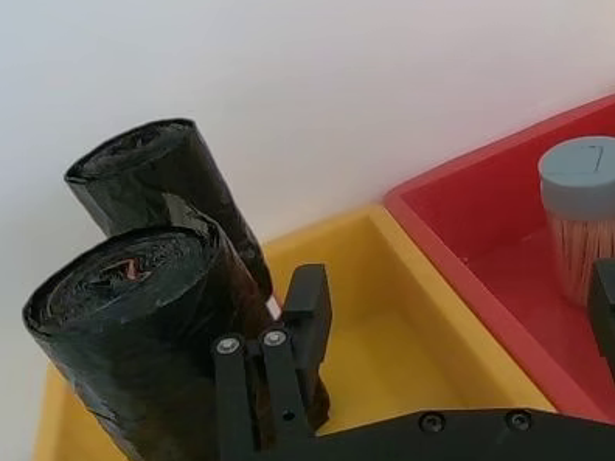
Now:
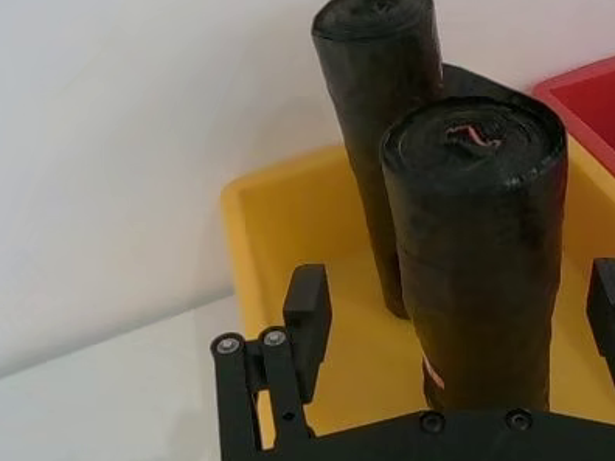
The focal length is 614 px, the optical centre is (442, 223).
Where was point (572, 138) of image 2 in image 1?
[411, 242]
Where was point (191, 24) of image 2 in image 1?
out of view
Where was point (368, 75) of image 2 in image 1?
[117, 213]
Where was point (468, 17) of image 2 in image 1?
[290, 137]
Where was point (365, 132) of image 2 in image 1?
hidden
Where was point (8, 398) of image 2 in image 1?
out of view
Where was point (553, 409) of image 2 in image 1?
out of view
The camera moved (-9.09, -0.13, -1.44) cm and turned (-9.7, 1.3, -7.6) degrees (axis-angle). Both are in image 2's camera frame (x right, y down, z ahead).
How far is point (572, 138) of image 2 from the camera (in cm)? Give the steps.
In image 1: (411, 242)
Lens distortion: small
With the camera's turn undone = (411, 242) rotated by (9.7, -1.3, 7.6) degrees = (401, 132)
Shift in x = 401 - 572 = -171 px
Pixels from centre = 401 - 442 = -41 px
Depth = (focal length * move right - pixels from centre * move ahead) / shift = (614 * (-9.09) - (-41) * (-1.44)) / (-171) = (-5581.26 - 59.04) / (-171) = -5640.3 / (-171) = 33.0 cm
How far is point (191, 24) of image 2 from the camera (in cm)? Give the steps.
In image 1: out of view, so can't triangulate
Depth: about 27.0 cm
